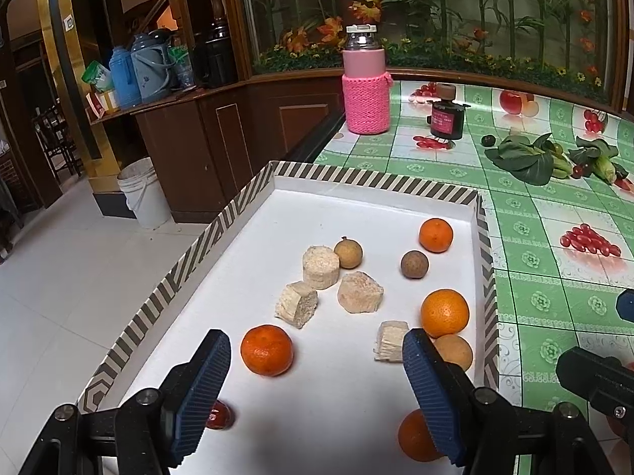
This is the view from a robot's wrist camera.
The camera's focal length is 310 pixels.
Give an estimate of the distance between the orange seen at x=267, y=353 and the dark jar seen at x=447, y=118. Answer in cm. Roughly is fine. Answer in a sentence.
The distance separating the orange seen at x=267, y=353 and the dark jar seen at x=447, y=118 is roughly 45 cm.
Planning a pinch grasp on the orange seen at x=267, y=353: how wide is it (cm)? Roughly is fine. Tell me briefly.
The orange seen at x=267, y=353 has a width of 3 cm.
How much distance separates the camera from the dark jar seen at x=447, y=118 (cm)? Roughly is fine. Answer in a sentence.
Measured from the camera, the dark jar seen at x=447, y=118 is 44 cm away.
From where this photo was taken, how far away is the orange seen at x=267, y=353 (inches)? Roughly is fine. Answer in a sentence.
The orange seen at x=267, y=353 appears at a camera distance of 7 in.
